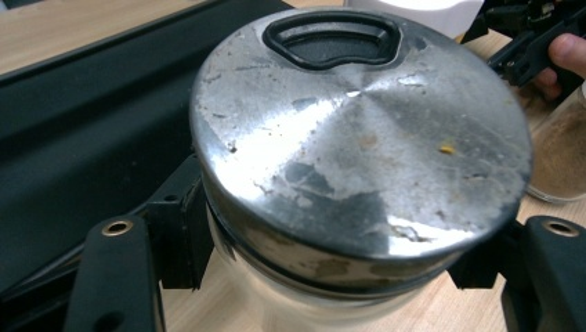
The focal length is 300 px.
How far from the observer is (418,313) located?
0.599ft

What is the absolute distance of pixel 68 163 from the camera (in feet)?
0.700

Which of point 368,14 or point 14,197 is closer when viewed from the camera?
point 368,14

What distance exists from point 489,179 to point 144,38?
346mm

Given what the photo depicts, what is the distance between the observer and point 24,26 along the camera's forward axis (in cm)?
33.0

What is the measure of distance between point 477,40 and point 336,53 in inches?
15.22

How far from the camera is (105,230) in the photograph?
72mm

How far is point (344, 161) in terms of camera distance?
2.47 inches

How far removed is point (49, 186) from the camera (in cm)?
20.2

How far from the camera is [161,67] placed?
0.285m

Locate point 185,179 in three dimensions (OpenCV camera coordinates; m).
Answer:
(-0.031, 0.004, 0.086)

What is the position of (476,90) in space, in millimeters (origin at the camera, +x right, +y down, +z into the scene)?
(46, -19, 75)

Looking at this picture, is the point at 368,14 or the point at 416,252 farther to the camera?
the point at 368,14

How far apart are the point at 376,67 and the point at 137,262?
7.3 centimetres

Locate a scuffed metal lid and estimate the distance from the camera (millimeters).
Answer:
(360,130), 67 millimeters

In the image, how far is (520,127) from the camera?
0.068m

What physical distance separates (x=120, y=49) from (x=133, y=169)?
0.519 ft

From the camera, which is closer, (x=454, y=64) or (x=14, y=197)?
(x=454, y=64)
